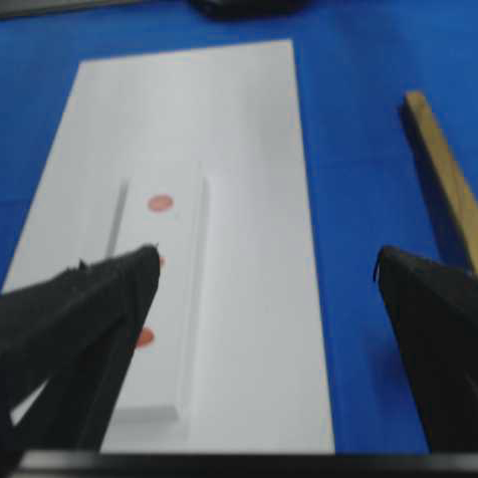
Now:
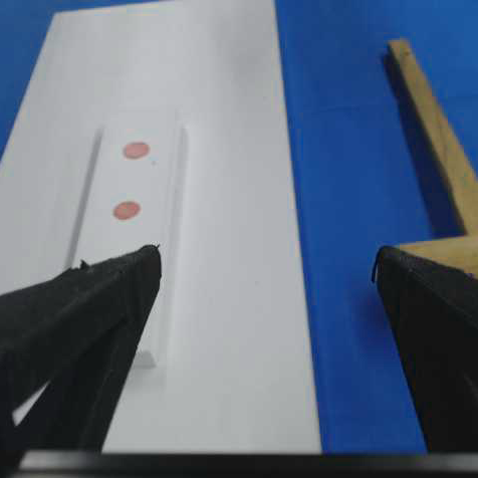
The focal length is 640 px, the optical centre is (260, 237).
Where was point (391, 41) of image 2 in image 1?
[407, 92]
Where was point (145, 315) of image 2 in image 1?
on the gripper
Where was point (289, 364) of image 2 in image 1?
[309, 419]
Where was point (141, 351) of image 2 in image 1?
[165, 404]
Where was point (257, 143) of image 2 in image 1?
[277, 195]
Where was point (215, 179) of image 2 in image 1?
[236, 231]
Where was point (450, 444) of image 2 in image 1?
on the gripper
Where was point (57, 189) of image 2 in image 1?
[84, 239]
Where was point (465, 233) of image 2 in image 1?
out of view
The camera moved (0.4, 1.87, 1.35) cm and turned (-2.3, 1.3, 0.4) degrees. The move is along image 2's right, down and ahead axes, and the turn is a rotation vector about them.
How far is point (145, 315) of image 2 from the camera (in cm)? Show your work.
In image 1: it moves with the camera, so can't triangulate
Depth ≈ 15.6 cm
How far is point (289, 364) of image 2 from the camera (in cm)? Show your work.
In image 1: (309, 419)
Lens distortion: small
With the camera's turn undone = (309, 419) rotated by (2.3, -1.3, -0.4) degrees = (295, 391)
Parallax in y = 391 - 364 = 27 px
Pixels from centre = 391 - 237 = 154 px
Depth = (focal length * move down - pixels from centre * move ahead) / parallax = (640 * 1.87 - 154 * 1.35) / 27 = (1196.8 - 207.9) / 27 = 988.9 / 27 = 36.6 cm
